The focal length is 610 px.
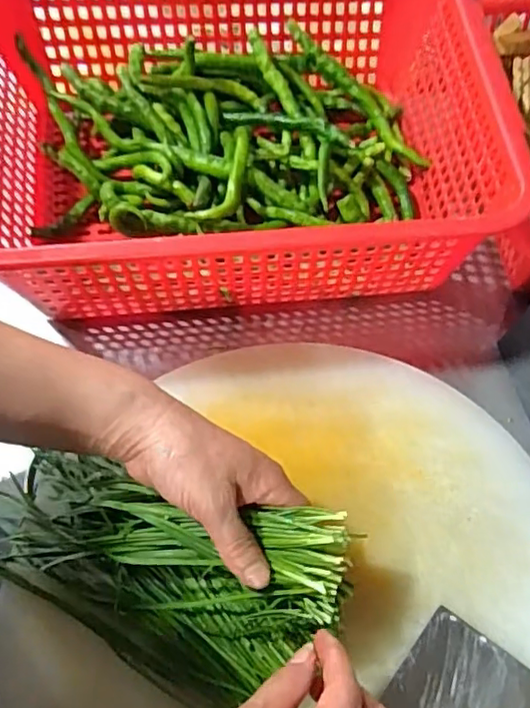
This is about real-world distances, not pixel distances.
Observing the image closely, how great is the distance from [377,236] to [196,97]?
0.24m

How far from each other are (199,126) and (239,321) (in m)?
0.17

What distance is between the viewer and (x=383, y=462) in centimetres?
40.7

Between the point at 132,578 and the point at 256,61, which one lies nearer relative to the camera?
the point at 132,578

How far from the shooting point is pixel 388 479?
40.1 cm

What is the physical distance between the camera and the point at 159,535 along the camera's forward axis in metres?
0.34

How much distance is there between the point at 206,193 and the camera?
1.639 ft

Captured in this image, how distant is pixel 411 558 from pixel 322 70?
427 millimetres

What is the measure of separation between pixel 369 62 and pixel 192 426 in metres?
0.43

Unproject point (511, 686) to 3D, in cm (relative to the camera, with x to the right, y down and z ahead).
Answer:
(15.2, 20.5, 33.0)

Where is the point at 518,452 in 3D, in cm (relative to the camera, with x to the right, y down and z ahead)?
(18.2, 7.4, 41.1)

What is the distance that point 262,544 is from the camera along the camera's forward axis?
12.83 inches

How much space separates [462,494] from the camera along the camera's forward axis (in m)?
0.39

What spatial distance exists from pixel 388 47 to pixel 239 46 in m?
0.13

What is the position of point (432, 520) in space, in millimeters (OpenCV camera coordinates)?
(114, 115, 384)

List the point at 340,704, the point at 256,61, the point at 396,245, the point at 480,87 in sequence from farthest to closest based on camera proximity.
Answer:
1. the point at 256,61
2. the point at 480,87
3. the point at 396,245
4. the point at 340,704

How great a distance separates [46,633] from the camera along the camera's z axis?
0.36m

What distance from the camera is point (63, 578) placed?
371 mm

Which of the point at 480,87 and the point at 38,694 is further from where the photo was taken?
the point at 480,87

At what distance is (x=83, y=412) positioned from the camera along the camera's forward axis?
1.043 ft

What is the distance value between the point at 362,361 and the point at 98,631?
256 millimetres

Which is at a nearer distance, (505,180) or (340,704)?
(340,704)

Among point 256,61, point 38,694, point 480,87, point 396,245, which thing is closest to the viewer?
point 38,694
